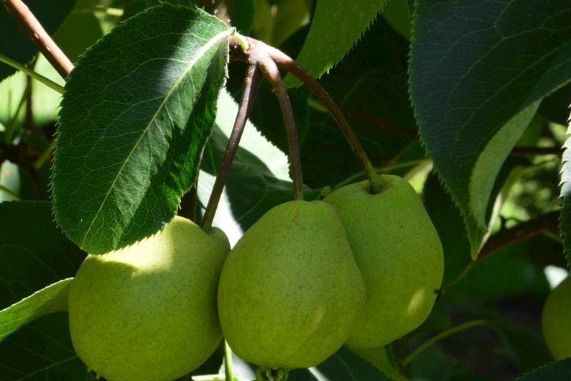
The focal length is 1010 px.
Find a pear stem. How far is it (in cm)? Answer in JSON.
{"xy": [233, 143], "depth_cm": 39.9}
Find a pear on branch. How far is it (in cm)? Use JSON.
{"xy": [290, 288], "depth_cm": 36.8}
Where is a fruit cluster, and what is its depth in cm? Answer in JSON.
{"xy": [261, 287], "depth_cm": 36.9}
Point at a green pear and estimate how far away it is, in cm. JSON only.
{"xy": [390, 257], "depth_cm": 39.3}
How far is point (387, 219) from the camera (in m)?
0.40
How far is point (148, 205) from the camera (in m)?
0.38
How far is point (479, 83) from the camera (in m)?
0.35
